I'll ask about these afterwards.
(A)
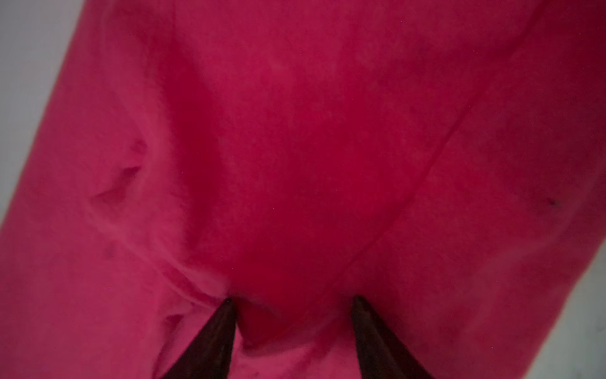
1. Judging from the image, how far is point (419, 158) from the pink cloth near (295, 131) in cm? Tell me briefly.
Just about 4.9 cm.
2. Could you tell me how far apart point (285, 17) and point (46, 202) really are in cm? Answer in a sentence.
My estimate is 13.7 cm.
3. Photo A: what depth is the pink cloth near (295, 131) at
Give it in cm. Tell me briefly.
Depth: 8.6 cm.
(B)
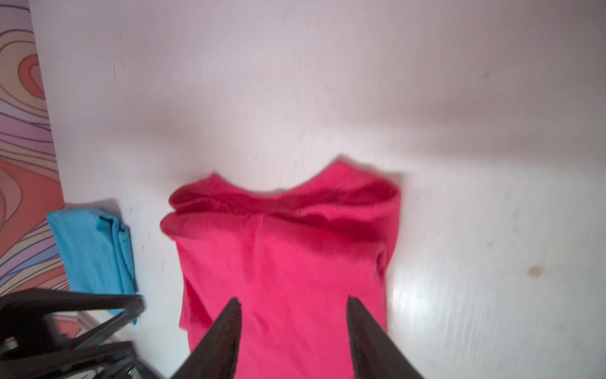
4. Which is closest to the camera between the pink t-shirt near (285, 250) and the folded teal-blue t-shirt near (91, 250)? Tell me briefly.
Looks like the pink t-shirt.
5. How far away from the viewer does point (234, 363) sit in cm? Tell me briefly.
About 8.2 cm from the camera.
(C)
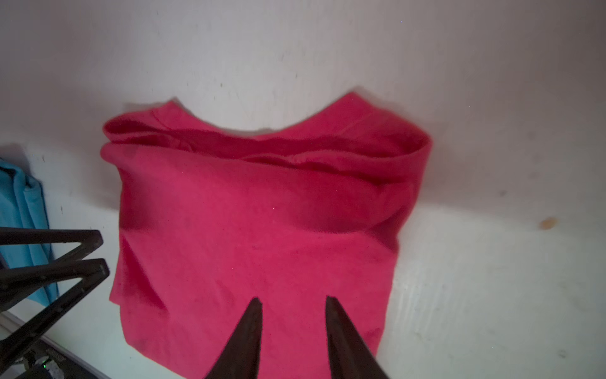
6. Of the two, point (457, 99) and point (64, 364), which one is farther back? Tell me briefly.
Looks like point (64, 364).
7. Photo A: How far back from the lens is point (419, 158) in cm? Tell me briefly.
Close to 8.2 cm.
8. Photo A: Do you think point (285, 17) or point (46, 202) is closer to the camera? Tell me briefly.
point (285, 17)
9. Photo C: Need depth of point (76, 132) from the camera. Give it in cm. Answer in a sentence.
That's 23.7 cm.
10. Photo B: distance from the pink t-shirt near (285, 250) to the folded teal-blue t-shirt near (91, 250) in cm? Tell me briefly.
About 46.9 cm apart.
